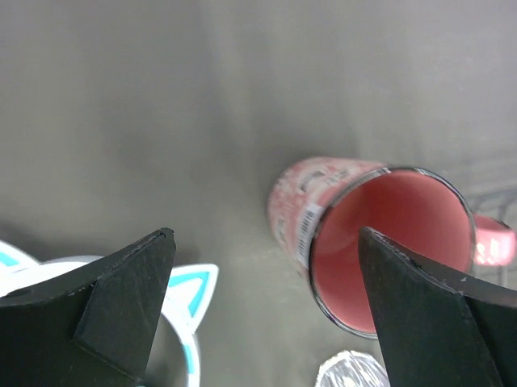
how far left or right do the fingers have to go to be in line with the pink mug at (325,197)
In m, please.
Right: 0.028 meters
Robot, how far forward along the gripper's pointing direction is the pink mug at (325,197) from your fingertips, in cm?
1.3 centimeters
